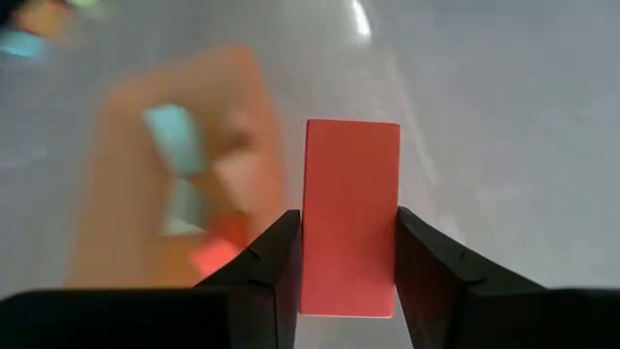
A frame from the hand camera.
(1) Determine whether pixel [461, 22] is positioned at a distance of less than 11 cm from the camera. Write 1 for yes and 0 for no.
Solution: 0
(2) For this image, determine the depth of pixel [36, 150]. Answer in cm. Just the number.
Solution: 34.7
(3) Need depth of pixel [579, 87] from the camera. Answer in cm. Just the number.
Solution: 21.2
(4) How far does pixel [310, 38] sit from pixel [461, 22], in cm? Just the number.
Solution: 13.1
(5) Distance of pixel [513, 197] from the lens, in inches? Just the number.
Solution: 7.7
